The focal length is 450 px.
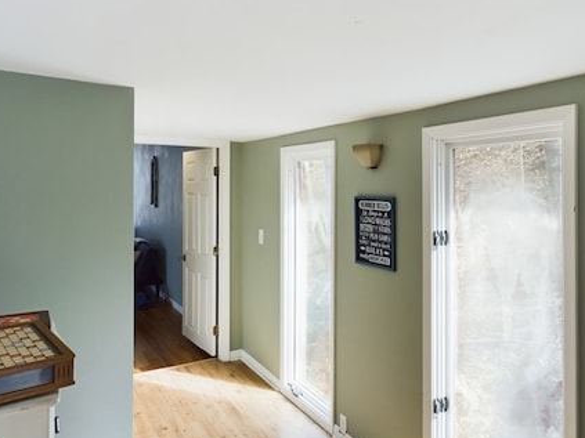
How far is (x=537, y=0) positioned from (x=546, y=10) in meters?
0.08

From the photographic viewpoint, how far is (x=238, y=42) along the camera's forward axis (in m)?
1.40

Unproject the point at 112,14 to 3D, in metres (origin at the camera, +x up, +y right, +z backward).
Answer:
(0.54, -0.47, -1.21)

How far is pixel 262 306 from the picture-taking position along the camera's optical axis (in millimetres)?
4272

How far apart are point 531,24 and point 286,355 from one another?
3.31 metres

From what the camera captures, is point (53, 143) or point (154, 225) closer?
point (53, 143)

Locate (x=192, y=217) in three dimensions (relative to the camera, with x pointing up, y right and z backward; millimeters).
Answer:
(28, -1063, -5056)

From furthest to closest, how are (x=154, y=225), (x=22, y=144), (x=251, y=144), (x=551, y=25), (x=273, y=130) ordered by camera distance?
(x=154, y=225), (x=251, y=144), (x=273, y=130), (x=22, y=144), (x=551, y=25)

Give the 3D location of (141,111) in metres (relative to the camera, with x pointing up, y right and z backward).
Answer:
(0.66, -0.91, -2.82)

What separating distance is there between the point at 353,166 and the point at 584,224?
62.1 inches

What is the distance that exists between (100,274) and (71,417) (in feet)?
2.08

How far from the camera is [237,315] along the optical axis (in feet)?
15.2

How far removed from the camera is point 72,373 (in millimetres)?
1086

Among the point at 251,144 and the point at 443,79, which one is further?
the point at 251,144

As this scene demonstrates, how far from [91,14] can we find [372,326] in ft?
7.63

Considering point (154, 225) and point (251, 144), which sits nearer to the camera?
point (251, 144)

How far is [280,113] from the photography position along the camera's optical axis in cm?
277

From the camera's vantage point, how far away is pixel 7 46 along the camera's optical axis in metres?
1.58

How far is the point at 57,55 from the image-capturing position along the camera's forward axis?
5.47 feet

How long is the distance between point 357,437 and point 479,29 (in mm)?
2716

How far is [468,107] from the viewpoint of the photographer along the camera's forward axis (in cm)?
214

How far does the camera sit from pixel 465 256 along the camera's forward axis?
232 centimetres

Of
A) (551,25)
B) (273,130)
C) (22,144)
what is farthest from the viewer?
(273,130)
